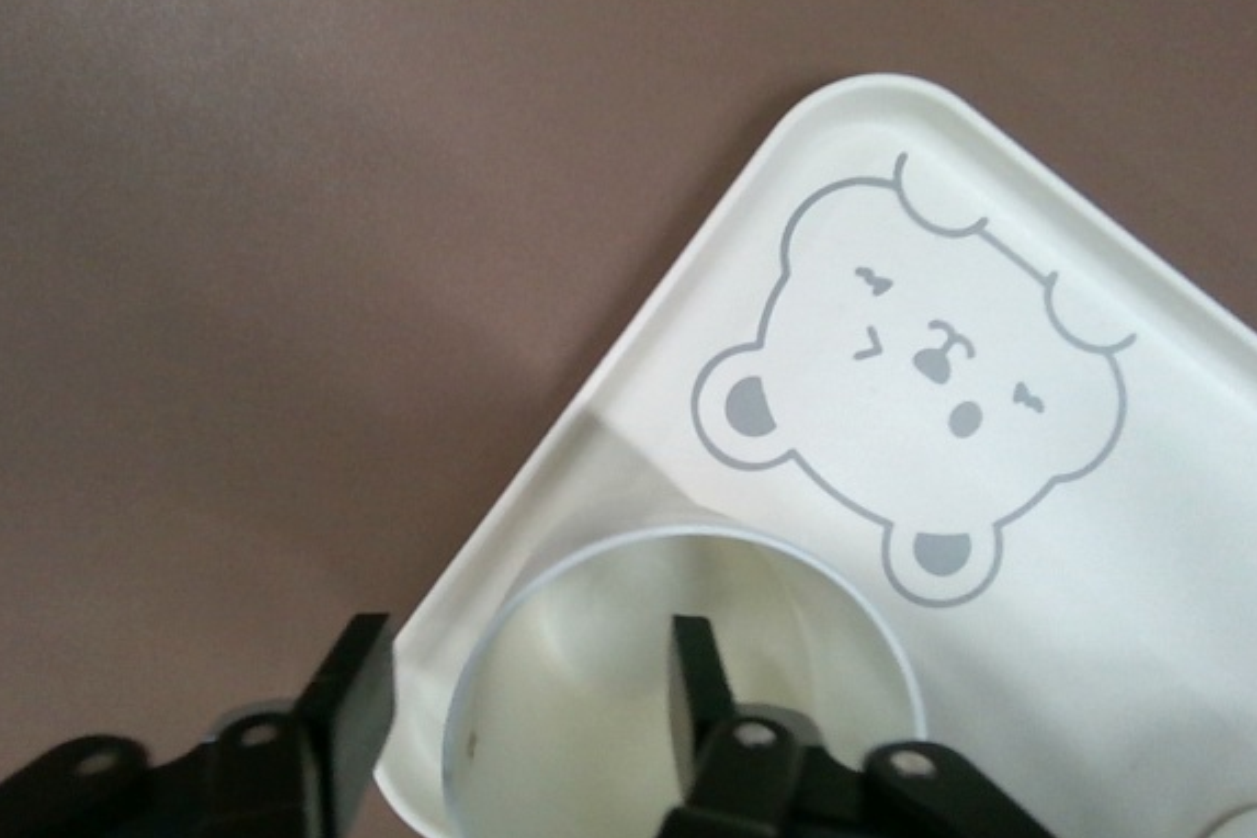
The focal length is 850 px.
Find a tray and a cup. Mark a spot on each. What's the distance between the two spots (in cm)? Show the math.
Tray: at (909, 363), depth ~ 21.6 cm
Cup: at (558, 735), depth ~ 19.2 cm
Offset across the image ~ 12.3 cm
Depth offset = 21.6 - 19.2 = 2.4 cm
Straight-line distance = sqrt(offset across the image**2 + depth offset**2) = sqrt(12.3**2 + 2.4**2) = 12.5 cm
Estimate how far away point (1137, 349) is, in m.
0.218
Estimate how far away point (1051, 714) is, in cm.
22.0
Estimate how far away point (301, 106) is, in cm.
21.1
